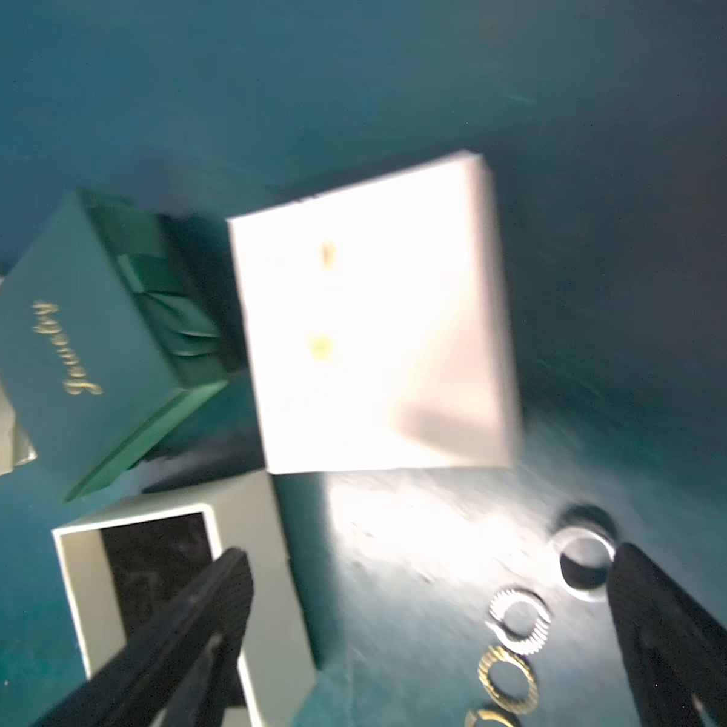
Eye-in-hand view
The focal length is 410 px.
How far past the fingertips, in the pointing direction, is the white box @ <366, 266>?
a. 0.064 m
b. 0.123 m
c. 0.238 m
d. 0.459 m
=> a.
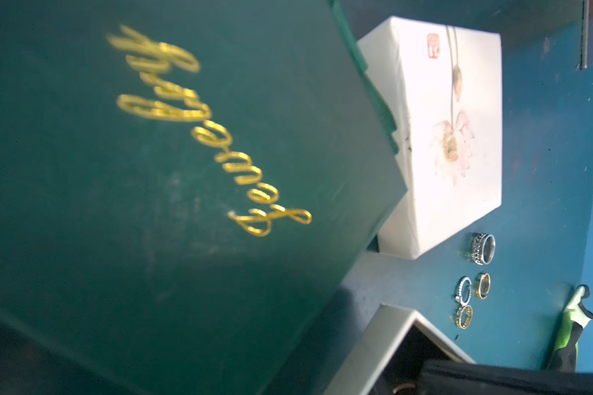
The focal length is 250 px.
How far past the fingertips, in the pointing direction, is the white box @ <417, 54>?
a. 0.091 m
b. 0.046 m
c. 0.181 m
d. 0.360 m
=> b.
